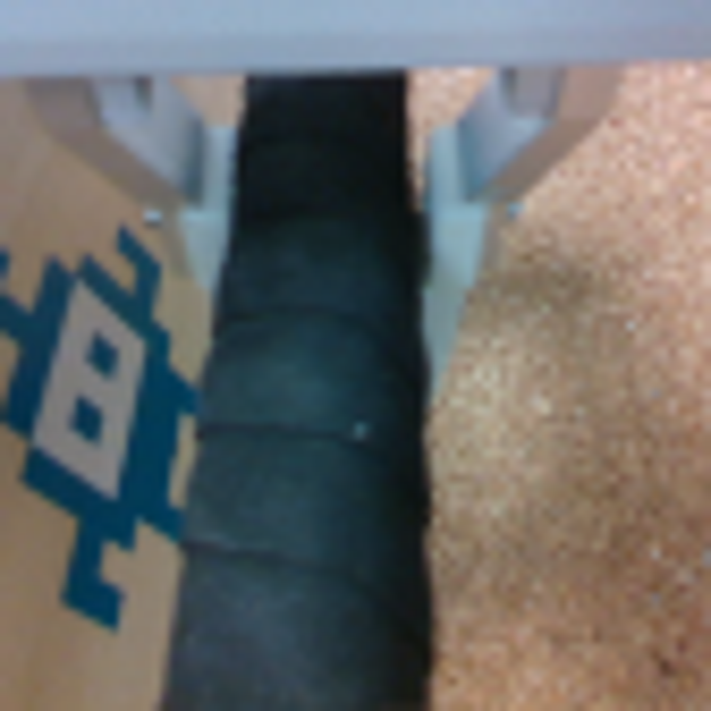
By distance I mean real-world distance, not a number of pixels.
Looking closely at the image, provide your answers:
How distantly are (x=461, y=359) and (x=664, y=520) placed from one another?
89 mm

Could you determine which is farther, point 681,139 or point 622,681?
point 681,139

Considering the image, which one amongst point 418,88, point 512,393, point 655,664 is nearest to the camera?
point 655,664

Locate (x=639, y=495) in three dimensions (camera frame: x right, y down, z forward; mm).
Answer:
(78, 40, 255)

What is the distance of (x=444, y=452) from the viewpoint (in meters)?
0.29

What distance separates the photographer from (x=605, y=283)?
0.30m

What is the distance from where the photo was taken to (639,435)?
0.27 metres

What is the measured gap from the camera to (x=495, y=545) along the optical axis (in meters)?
0.26

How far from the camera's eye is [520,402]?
0.29 metres

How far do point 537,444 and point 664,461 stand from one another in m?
0.04

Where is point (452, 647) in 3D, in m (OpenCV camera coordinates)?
(0.025, 0.082, 0.252)

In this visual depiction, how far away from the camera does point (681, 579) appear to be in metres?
0.24

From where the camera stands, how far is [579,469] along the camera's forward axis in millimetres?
267

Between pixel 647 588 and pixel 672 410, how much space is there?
0.06 m

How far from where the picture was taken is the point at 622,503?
0.839 feet

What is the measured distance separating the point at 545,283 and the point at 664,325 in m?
0.04

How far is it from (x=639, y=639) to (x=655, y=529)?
31mm

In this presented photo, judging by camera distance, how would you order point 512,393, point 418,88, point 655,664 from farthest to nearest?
point 418,88
point 512,393
point 655,664

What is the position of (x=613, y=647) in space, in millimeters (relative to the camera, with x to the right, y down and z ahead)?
(65, 76, 234)

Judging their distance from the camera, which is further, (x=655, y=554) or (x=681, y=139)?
(x=681, y=139)

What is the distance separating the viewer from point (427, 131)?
1.242 feet

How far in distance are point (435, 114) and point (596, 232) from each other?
105 millimetres

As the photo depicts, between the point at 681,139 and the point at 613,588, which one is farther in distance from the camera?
the point at 681,139
